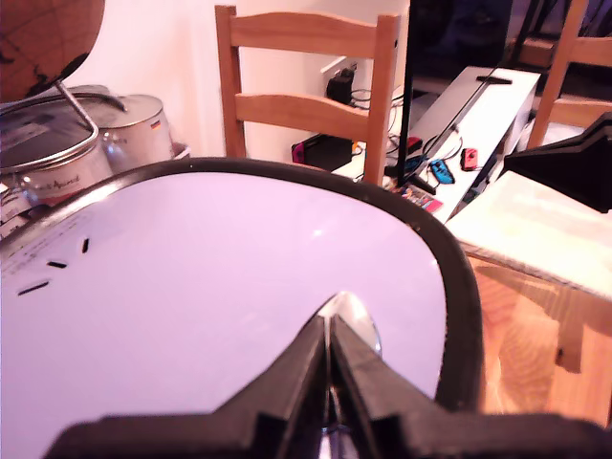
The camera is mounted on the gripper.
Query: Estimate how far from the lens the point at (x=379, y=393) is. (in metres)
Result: 0.085 m.
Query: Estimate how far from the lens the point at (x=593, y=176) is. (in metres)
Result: 0.373 m.
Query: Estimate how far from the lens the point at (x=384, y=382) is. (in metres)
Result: 0.089 m.
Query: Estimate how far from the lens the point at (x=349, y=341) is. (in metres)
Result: 0.110 m.
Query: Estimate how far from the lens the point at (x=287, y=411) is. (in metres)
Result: 0.079 m.
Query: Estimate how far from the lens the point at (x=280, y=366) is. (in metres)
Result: 0.098 m.
